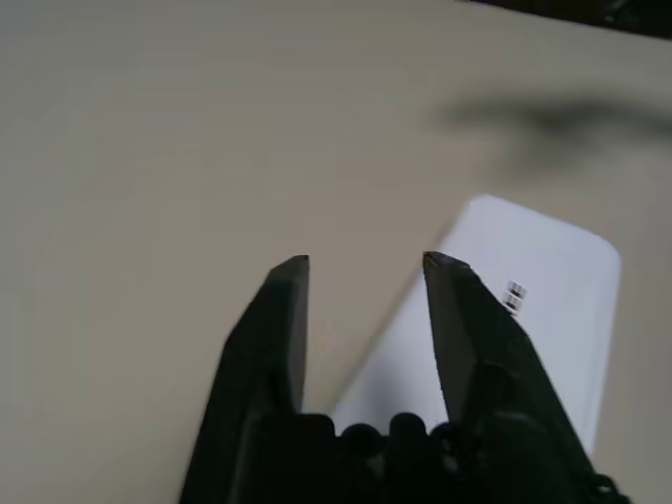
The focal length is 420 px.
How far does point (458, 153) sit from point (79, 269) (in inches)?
10.56

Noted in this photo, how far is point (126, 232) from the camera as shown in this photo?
0.234 meters

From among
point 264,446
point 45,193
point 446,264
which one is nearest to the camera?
point 264,446

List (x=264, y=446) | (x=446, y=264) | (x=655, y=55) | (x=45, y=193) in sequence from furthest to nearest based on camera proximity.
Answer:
(x=655, y=55) > (x=45, y=193) > (x=446, y=264) > (x=264, y=446)

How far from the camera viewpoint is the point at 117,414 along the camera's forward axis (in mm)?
165

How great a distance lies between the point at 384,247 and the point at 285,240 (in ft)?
0.190

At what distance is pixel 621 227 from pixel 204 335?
0.273m

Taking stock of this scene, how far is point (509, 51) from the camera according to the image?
471 mm

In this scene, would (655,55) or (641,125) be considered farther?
(655,55)

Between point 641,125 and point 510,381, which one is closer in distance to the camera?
point 510,381

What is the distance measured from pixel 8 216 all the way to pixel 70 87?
6.51 inches

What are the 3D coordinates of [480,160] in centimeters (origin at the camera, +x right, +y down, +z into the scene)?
(11.2, -7.3, 32.1)

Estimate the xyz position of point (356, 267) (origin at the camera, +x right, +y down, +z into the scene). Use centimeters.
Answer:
(1.1, 0.7, 22.8)

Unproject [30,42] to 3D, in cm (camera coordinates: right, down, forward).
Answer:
(-29.7, -20.6, 40.1)

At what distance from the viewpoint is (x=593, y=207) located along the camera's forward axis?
0.290 meters

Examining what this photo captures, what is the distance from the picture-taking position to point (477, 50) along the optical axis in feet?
1.525

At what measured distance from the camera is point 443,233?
253 millimetres

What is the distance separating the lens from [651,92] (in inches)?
16.74

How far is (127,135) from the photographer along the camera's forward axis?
0.302m

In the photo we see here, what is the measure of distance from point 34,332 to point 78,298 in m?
0.023

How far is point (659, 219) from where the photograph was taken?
0.286 metres

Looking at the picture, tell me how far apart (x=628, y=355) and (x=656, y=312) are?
0.042m

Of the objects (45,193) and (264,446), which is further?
(45,193)
